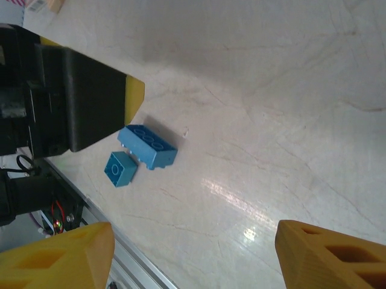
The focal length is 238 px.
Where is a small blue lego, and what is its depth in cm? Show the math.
Pixel: (120, 169)
Edges: (113, 183), (127, 154)
Size in pixels = √((127 − 113)² + (183 − 154)²) = 32 px
Actual size ≈ 3.9 cm
Depth = focal length × actual size / size in pixels = 238 × 3.9 / 32 = 29.0 cm
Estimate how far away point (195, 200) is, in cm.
24.3
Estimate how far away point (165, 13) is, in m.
0.261
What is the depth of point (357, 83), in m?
0.157
